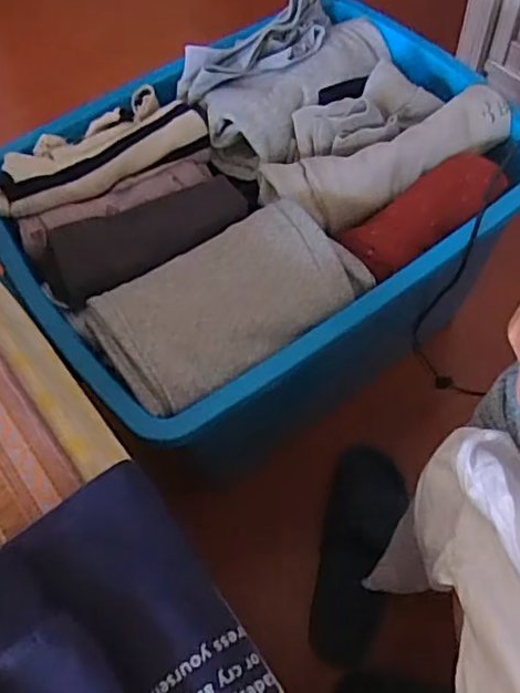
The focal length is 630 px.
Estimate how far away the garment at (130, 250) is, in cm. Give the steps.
Edge pixels: (44, 281), (229, 181)
Actual span ≈ 22.8 cm
Span in pixels = √((229 − 44)² + (281 − 181)²) = 210 px
Depth = focal length × actual span / span in pixels = 630 × 22.8 / 210 = 68.4 cm
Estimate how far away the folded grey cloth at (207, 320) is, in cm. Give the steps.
Edge pixels: (114, 369), (328, 236)
Actual span ≈ 24.5 cm
Span in pixels = √((328 − 114)² + (369 − 236)²) = 252 px
Depth = focal length × actual span / span in pixels = 630 × 24.5 / 252 = 61.2 cm
